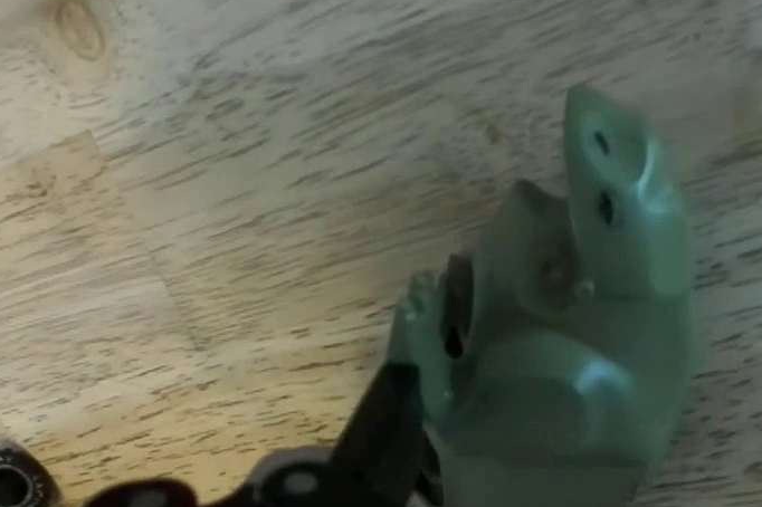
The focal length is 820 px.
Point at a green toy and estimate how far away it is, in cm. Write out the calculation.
Pixel: (560, 380)
Edges: (444, 274), (689, 380)
Apparent size = sqrt((689 - 444)^2 + (380 - 274)^2) = 267 px
Physical size: about 5.3 cm
Depth = focal length * physical size / apparent size = 820 * 5.3 / 267 = 16.3 cm
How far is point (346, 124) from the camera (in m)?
0.191
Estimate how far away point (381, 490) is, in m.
0.123
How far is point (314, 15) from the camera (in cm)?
18.4
